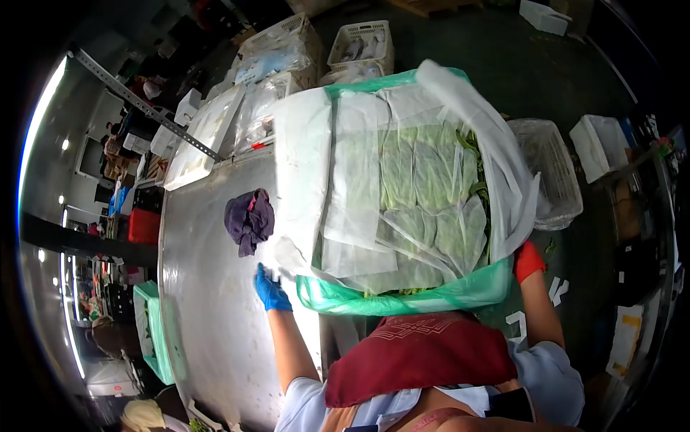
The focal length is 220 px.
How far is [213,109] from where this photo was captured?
2.902 feet

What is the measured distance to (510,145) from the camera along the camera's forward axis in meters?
0.41

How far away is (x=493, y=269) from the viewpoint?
14.59 inches

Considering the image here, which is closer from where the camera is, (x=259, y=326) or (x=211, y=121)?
(x=259, y=326)

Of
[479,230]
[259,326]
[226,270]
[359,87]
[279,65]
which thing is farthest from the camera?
[279,65]

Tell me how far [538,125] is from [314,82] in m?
1.44

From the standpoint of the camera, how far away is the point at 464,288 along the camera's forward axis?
0.38 metres

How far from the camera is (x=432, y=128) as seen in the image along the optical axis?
45.6 cm

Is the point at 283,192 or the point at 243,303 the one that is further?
the point at 243,303

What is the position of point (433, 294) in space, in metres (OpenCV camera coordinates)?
(0.163, 0.165, 0.422)

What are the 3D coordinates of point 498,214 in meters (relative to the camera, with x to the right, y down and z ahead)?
(0.301, -0.001, 0.393)

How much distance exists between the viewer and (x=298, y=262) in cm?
47.1

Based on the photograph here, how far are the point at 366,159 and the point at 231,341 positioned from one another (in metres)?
0.80

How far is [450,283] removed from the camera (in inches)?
16.09

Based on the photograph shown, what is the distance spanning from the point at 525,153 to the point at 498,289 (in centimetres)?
130.1

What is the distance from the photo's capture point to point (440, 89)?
17.05 inches

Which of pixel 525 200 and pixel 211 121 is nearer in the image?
pixel 525 200

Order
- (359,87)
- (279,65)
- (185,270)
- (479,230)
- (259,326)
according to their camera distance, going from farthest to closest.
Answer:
(279,65) > (185,270) > (259,326) > (359,87) > (479,230)

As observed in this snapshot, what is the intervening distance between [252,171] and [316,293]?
20.02 inches

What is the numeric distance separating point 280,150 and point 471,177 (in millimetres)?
493

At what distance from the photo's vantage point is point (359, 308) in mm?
439

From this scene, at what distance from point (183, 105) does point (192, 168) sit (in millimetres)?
2052

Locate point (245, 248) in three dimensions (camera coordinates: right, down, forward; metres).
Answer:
(-0.362, 0.107, 0.655)
